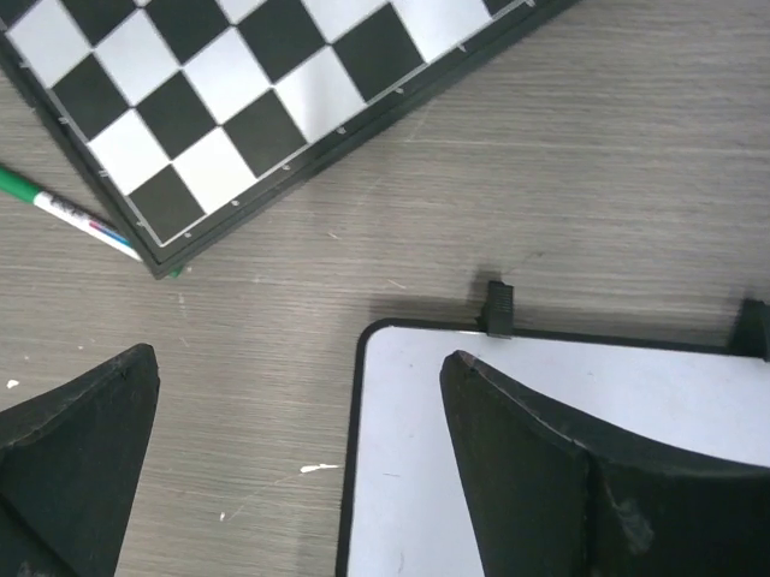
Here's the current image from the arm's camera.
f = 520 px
Is the whiteboard at (730, 408) to the left of the robot's fingers? No.
Is the whiteboard at (730, 408) to the right of the chessboard at (203, 99) or to the left of it, in the image? right
With respect to the image's vertical axis, is the chessboard at (203, 99) displaced down or up from the whiteboard at (730, 408)? up
